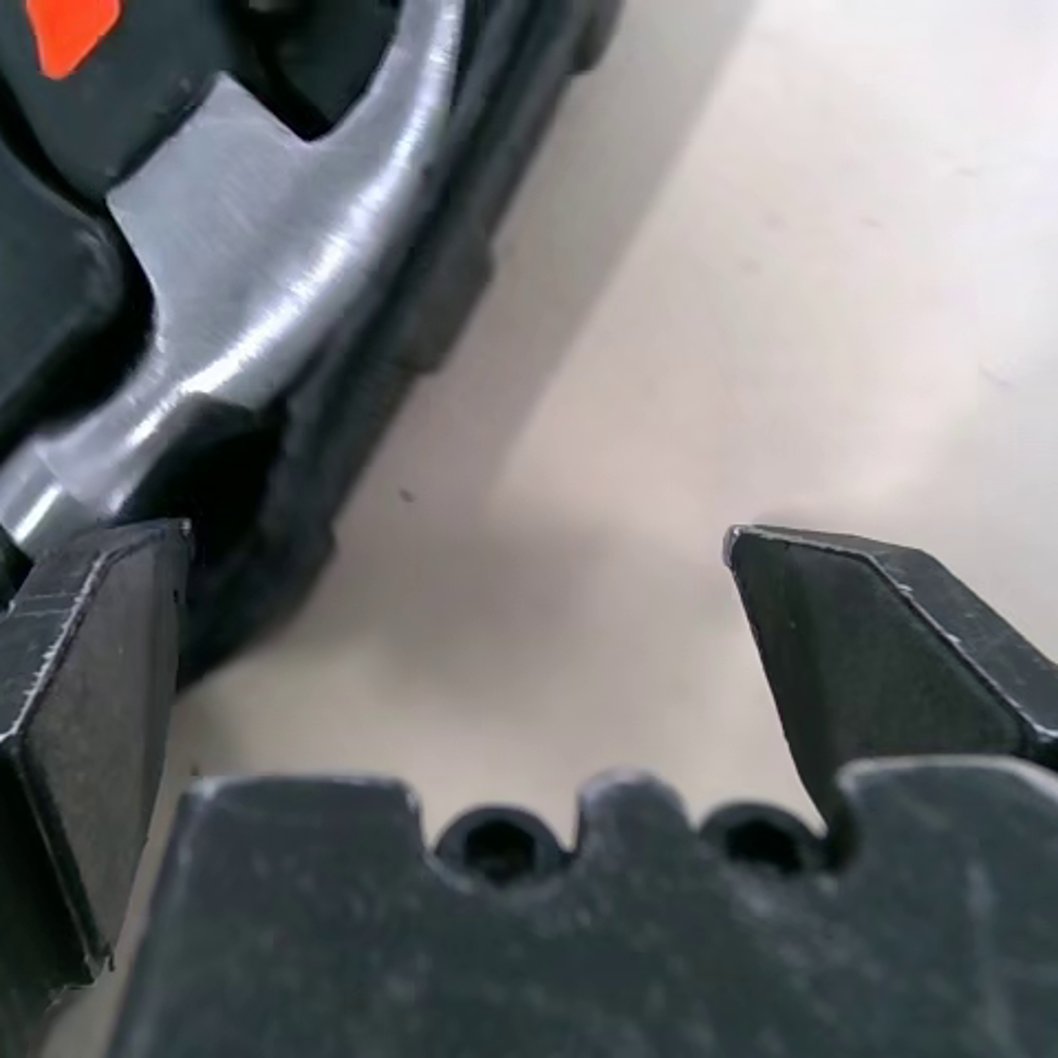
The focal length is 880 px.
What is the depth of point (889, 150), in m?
0.109
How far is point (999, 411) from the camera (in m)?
0.104
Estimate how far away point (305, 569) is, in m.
0.121
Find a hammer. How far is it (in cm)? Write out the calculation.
Position in the image: (263, 289)
Endpoints: (113, 189), (350, 347)
Apparent size = √((350 − 113)² + (347 − 189)²) = 285 px
Physical size ≈ 3.6 cm
Depth = focal length × physical size / apparent size = 880 × 3.6 / 285 = 11.1 cm
